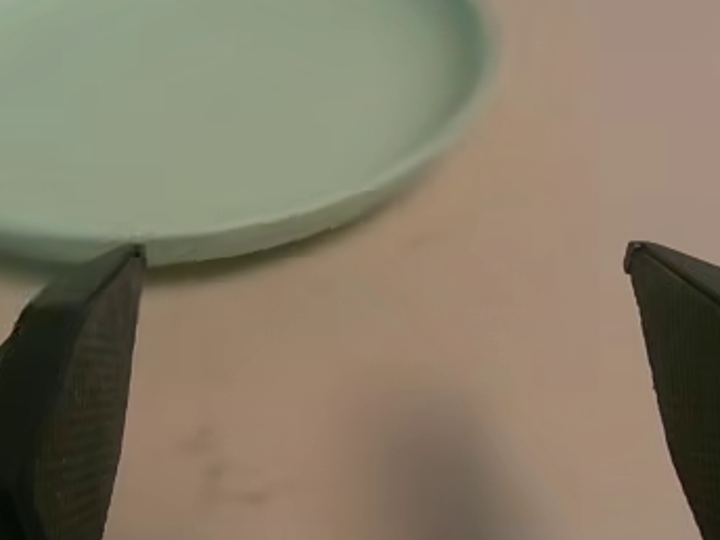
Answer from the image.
(1) Does the spot at pixel (710, 465) fall at a range of less than 2 inches from the camera?
Solution: no
(2) Does the spot at pixel (651, 275) fall at a range of less than 10 inches from the camera?
Solution: yes
(3) Does the spot at pixel (80, 492) fall at a range of less than 6 inches from the camera?
Solution: yes
